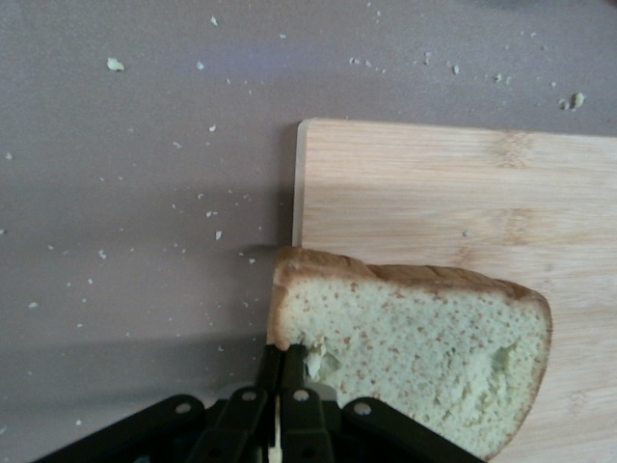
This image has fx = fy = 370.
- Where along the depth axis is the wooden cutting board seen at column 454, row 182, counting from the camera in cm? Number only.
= 16.7
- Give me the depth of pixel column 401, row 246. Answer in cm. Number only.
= 16.9
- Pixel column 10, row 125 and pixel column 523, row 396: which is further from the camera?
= pixel column 523, row 396
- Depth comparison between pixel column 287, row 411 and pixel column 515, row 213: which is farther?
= pixel column 515, row 213
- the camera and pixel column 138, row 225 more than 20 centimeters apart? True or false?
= False
